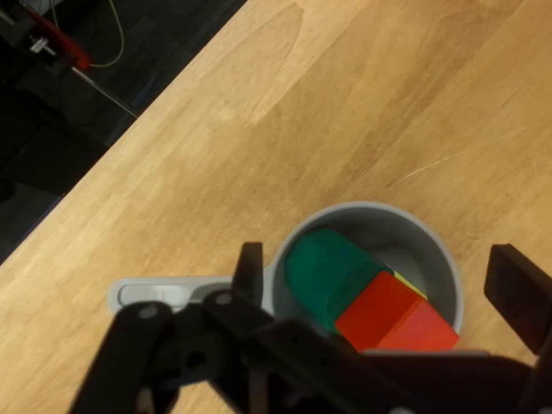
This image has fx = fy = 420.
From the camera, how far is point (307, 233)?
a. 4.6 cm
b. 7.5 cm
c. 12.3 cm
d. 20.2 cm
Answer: d
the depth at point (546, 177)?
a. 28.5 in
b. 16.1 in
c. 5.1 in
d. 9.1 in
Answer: d
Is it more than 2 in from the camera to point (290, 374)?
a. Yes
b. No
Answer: a
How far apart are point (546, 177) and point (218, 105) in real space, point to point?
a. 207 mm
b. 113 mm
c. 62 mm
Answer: a
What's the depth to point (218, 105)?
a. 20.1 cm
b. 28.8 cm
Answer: b
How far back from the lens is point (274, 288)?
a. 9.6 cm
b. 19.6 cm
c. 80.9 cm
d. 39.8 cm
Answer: b
